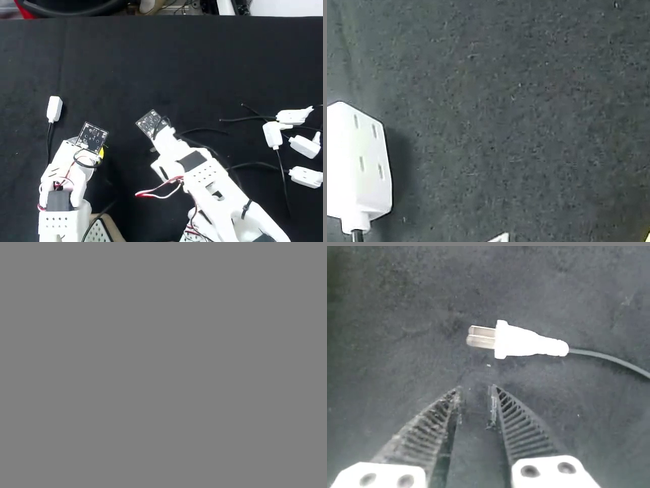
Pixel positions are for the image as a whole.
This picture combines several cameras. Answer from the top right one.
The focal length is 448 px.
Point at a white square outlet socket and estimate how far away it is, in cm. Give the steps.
Location: (351, 163)
Edge pixels: (340, 102), (360, 230)
Span in pixels = sqrt((360 - 340)^2 + (230 - 102)^2) = 130 px
Physical span ≈ 5.8 cm
Distance from the camera = focal length * physical span / span in pixels = 448 * 5.8 / 130 = 20.0 cm
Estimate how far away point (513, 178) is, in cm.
19.0
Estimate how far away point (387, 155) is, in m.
0.220
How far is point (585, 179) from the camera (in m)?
0.178
